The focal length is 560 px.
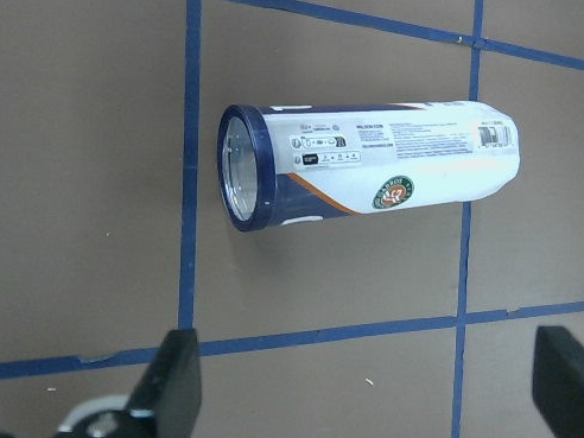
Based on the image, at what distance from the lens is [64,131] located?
33.4 centimetres

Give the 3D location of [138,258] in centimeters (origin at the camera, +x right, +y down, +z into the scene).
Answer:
(-9.6, 2.5, 35.7)

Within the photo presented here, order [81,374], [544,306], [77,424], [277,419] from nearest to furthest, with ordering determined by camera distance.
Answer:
[77,424], [81,374], [277,419], [544,306]

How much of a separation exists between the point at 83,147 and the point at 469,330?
344 mm

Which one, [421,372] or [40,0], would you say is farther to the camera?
[421,372]

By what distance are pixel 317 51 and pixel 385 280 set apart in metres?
0.183

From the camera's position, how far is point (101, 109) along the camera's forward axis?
1.120 ft

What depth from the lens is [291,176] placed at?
312mm

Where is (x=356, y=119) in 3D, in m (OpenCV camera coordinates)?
(0.040, -0.062, 0.341)

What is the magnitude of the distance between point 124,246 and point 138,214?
0.022 meters

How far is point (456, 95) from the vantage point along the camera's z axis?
0.455 meters

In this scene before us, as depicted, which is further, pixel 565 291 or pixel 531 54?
pixel 565 291

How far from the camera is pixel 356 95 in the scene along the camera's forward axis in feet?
1.361

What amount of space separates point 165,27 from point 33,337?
20.4cm

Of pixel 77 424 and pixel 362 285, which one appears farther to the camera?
pixel 362 285

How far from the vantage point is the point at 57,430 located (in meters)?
0.346

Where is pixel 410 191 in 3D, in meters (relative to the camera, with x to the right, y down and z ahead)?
(0.078, -0.018, 0.361)

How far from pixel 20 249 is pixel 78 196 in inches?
1.72

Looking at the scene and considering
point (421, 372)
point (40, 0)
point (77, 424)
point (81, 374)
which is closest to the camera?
point (77, 424)

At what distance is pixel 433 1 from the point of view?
0.438m

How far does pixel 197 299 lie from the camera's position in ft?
1.232

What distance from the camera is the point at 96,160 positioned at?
0.343 metres

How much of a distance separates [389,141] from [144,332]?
0.198 metres
